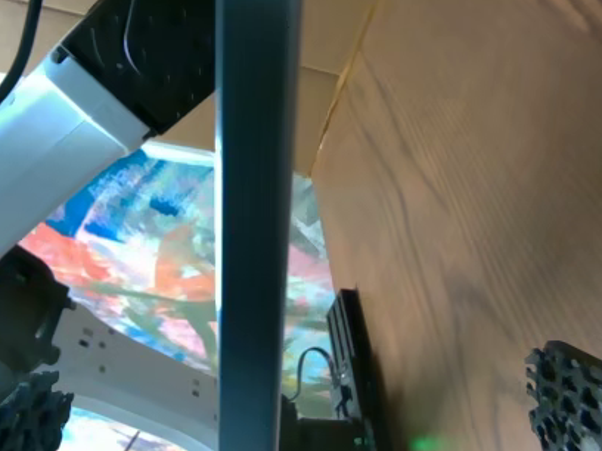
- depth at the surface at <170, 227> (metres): 1.036
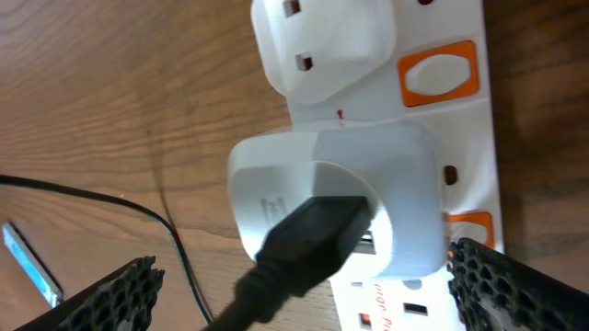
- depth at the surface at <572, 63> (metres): 0.090
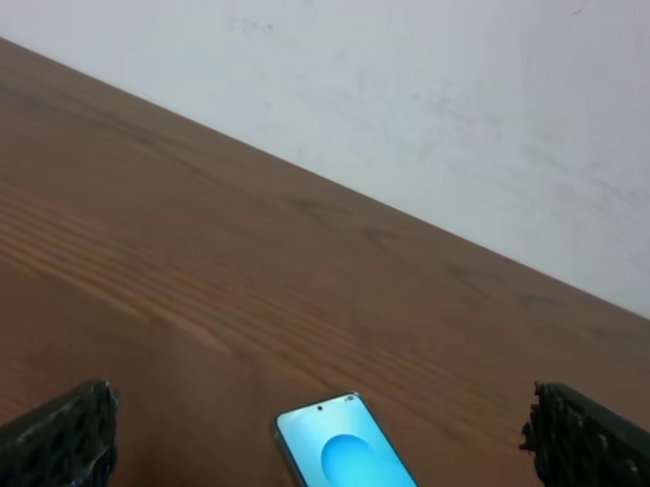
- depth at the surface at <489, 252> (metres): 0.639
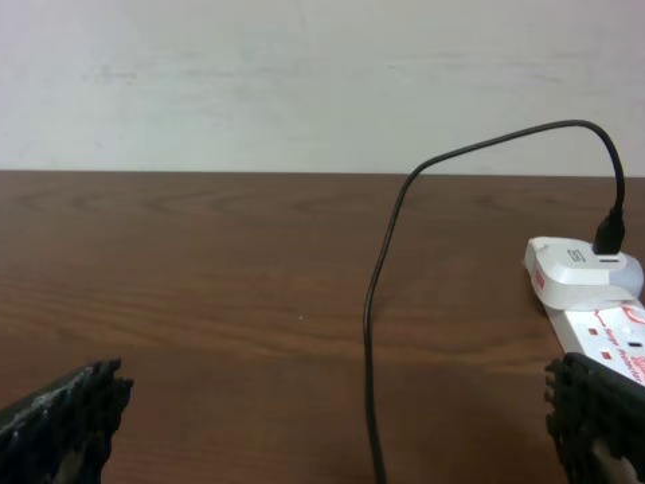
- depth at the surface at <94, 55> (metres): 0.589
